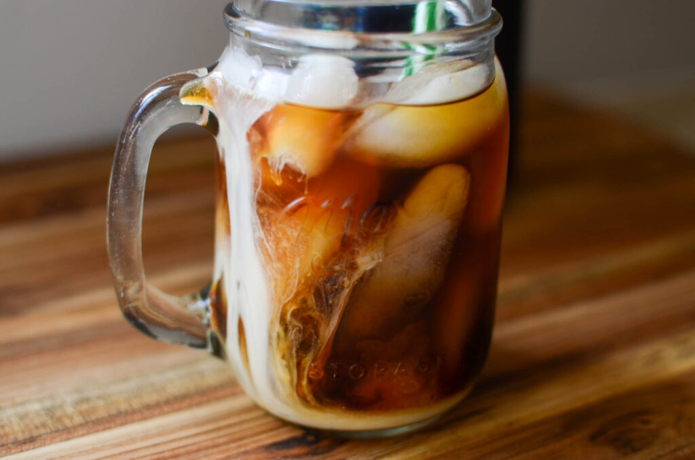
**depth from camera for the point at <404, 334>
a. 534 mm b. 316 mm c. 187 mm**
b

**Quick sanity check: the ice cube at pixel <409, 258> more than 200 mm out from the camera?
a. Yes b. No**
a

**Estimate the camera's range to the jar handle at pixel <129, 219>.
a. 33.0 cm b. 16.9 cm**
a

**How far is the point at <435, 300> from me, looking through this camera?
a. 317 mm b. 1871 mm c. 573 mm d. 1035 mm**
a

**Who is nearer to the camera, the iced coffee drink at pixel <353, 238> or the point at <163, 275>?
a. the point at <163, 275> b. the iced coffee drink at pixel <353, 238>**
b

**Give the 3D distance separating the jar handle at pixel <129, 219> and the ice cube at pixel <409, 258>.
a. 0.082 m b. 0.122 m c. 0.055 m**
a

